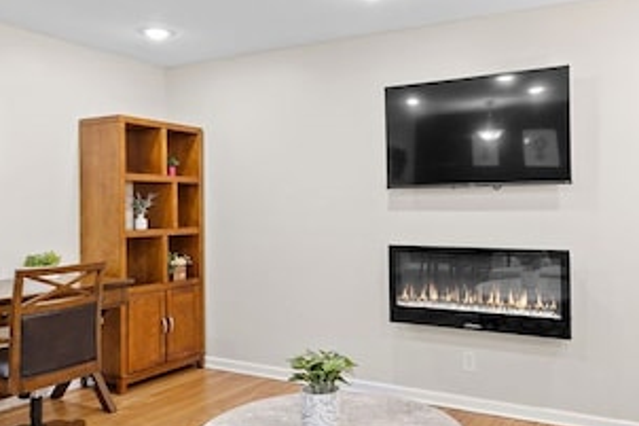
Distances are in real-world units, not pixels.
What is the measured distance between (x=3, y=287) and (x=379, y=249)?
222 centimetres

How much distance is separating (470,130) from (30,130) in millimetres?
2777

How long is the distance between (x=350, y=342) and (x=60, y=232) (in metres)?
2.09

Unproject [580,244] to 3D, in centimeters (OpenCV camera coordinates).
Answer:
(145, 18, 318)

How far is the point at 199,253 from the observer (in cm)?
470

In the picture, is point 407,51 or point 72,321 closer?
point 72,321

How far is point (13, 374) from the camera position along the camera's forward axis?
2.78m

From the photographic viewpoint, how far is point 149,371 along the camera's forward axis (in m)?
4.22

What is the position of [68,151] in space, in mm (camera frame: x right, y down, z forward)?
(-1676, -403, 4259)

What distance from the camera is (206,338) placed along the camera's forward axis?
470cm

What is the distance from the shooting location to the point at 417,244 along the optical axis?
12.2 ft

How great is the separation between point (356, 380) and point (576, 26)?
2530mm

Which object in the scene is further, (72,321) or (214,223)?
(214,223)

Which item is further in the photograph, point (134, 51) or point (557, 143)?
point (134, 51)

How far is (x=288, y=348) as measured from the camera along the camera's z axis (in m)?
4.28

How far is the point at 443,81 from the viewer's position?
11.8ft

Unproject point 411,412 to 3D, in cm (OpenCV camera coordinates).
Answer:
(35, 75, 220)

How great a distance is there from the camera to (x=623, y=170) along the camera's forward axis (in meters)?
3.07

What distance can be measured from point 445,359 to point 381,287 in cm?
61

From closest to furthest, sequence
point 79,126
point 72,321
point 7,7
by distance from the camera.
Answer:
point 72,321 → point 7,7 → point 79,126

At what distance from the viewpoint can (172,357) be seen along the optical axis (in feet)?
14.4

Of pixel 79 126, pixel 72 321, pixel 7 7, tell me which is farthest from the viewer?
pixel 79 126

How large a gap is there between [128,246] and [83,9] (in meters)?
1.61
